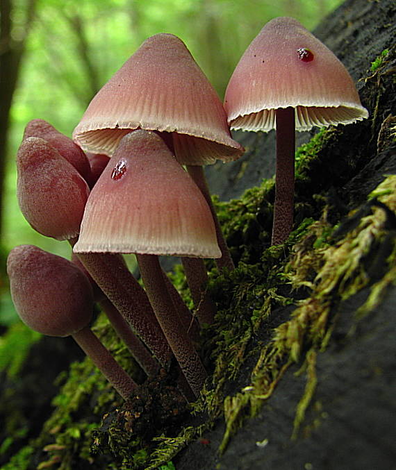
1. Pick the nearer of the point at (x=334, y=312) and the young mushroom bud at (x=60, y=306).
The point at (x=334, y=312) is in front.
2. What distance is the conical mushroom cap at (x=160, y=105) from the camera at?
Looks like 0.100 metres.
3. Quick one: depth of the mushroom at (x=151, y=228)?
0.091 metres, roughly.
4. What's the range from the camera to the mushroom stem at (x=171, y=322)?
I'd say 0.107 metres.
